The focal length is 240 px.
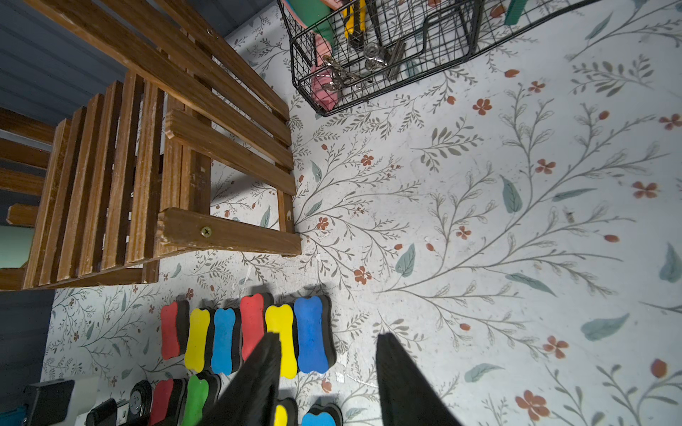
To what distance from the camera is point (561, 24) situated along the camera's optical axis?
9.16 inches

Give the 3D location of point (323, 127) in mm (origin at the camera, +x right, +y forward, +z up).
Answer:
(-9, 329, 104)

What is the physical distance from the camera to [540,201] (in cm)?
21.3

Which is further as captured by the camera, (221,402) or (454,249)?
(454,249)

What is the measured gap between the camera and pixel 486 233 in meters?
0.23

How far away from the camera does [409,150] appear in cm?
27.2

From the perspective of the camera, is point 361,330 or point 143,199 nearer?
point 143,199

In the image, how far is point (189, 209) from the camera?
0.18 metres

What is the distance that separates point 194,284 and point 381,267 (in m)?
0.29

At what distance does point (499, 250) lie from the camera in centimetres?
21.9

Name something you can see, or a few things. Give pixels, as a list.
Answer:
- wire-mesh organiser [368,55]

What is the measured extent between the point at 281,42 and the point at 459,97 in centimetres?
29.9

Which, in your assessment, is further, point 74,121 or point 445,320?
point 74,121

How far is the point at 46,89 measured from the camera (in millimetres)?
526

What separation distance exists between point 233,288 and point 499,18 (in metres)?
0.44

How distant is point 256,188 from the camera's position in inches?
14.05

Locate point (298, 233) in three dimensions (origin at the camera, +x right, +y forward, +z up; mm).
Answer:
(-42, 312, -30)

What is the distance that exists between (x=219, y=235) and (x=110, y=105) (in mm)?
226
